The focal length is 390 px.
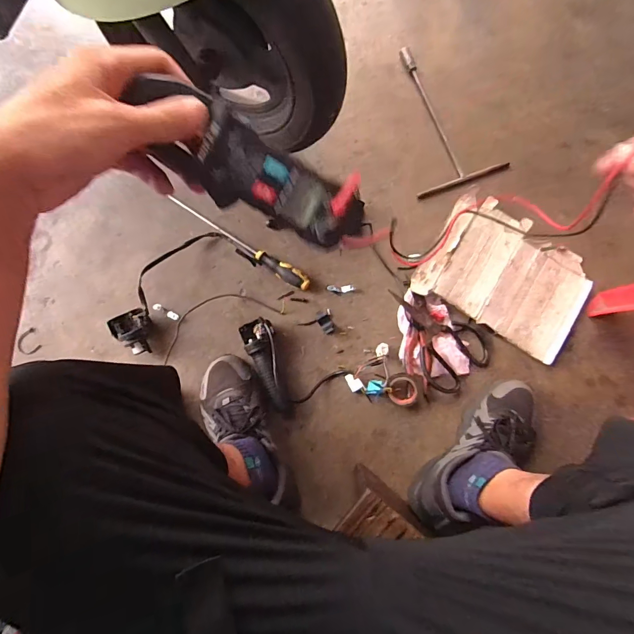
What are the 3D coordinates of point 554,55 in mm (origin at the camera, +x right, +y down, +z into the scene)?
(500, -550, 811)

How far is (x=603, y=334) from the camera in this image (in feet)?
2.426

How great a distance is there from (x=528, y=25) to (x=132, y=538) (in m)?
1.083

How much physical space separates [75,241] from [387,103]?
0.683m

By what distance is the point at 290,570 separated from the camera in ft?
1.071

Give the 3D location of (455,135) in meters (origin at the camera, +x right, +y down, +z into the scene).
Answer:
(0.283, -0.370, 0.787)

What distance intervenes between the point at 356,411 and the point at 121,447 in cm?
47.1

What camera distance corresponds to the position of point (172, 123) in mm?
240

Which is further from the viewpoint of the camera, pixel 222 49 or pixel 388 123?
pixel 388 123

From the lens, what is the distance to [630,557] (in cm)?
29.4

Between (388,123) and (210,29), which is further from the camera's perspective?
(388,123)

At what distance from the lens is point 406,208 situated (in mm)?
767

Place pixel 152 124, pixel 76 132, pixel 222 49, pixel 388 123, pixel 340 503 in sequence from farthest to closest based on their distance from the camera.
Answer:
pixel 388 123 → pixel 340 503 → pixel 222 49 → pixel 152 124 → pixel 76 132

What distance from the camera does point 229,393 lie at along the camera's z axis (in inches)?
25.08

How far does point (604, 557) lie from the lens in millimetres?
302

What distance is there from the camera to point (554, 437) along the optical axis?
717mm

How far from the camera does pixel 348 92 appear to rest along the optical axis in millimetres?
814

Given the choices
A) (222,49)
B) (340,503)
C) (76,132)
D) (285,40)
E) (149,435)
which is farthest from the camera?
(340,503)

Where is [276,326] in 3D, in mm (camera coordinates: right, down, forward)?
(-75, 17, 713)

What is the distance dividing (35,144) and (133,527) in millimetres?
254

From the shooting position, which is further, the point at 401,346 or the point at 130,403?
the point at 401,346

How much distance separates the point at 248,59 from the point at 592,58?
2.557ft

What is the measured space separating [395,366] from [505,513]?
28.7 centimetres
